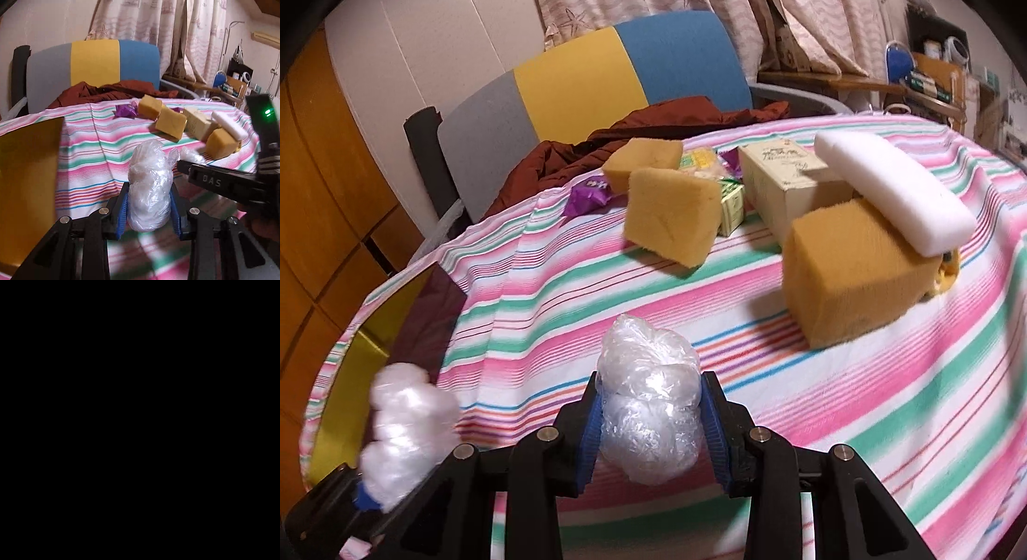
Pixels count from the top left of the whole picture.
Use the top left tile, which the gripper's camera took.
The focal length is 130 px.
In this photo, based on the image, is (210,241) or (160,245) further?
(160,245)

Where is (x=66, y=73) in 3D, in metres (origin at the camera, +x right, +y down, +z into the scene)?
(-0.522, -0.484, 0.754)

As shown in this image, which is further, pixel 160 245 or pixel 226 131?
pixel 226 131

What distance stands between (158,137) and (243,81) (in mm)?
2596

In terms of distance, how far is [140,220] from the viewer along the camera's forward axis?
0.275 feet

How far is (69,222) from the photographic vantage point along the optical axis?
0.058 meters

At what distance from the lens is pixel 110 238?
58mm

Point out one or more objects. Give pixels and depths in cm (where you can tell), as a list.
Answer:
- brown garment (109, 92): 57.5 cm
- open yellow box (22, 172)

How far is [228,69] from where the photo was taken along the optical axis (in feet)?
5.949

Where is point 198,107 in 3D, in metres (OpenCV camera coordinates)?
(0.254, -0.148, 0.534)

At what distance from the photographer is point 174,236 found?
0.120 m

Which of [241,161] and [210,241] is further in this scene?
[241,161]

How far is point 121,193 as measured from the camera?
9.3 cm

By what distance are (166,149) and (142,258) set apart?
197mm

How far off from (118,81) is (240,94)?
196.7cm

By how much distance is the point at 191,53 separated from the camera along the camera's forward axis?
1.132 meters

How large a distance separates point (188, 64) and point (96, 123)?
4.082ft

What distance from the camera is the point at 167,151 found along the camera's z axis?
249 mm
